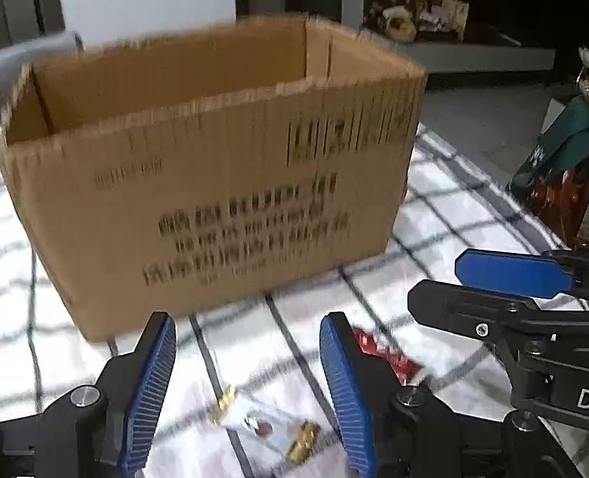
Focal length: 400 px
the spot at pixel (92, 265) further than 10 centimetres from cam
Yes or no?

yes

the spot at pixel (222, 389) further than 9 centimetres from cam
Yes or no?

yes

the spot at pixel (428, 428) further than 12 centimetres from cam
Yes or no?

no

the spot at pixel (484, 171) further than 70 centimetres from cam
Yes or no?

yes

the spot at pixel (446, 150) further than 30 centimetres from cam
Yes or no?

yes

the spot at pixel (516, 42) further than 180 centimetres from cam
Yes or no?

yes

